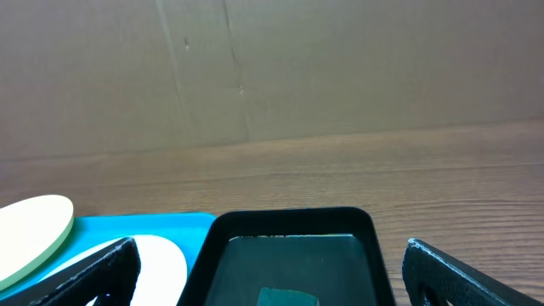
### Give the horizontal offset in the image from the fingertips to the black tray at pixel (301,250).
A) 3.7 centimeters left
B) 3.7 centimeters right
B

### State the up/down offset of the white blob at pixel (163,271) from the gripper's pointing line in the gripper's frame.
A) 19.0 centimeters down
B) 19.0 centimeters up
A

### Which way is the white blob at pixel (163,271), left or right of the gripper jaws?
A) right
B) left
B

### how much further forward from the fingertips to the black tray at pixel (301,250)
A) 17.9 centimeters
B) 4.9 centimeters
C) 9.3 centimeters
A

### Would the white blob at pixel (163,271) remain out ahead of the end effector after it moves 10 centimeters forward?
A) Yes
B) No
A

